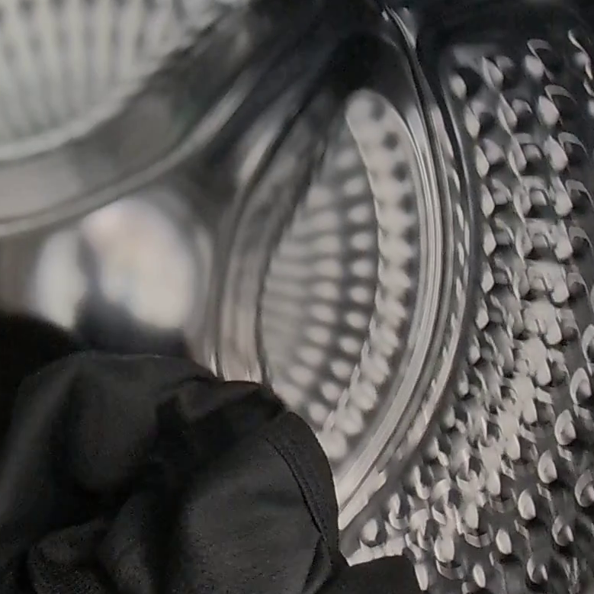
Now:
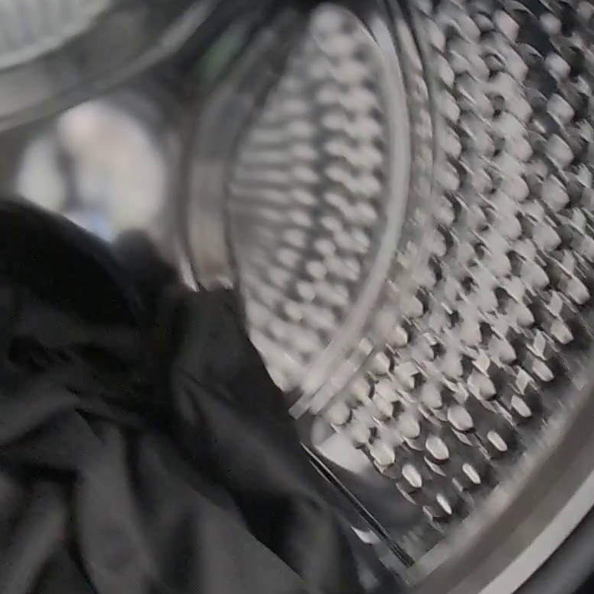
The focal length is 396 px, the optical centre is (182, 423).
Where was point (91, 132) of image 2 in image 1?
[116, 226]
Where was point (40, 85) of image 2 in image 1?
[67, 179]
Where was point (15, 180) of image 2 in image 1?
[34, 276]
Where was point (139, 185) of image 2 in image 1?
[166, 285]
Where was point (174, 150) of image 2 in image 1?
[203, 248]
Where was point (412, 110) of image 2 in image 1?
[445, 205]
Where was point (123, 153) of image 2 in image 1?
[150, 250]
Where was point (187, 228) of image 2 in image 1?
[217, 331]
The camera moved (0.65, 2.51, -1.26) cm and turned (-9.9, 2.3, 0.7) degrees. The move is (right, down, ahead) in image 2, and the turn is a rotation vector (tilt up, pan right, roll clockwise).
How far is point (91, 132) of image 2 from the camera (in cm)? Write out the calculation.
In image 1: (116, 226)
Lens distortion: too large to triangulate
Depth by eye ≈ 16.6 cm
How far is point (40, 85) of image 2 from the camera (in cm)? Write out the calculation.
In image 1: (67, 179)
Lens distortion: too large to triangulate
Depth by eye ≈ 14.6 cm
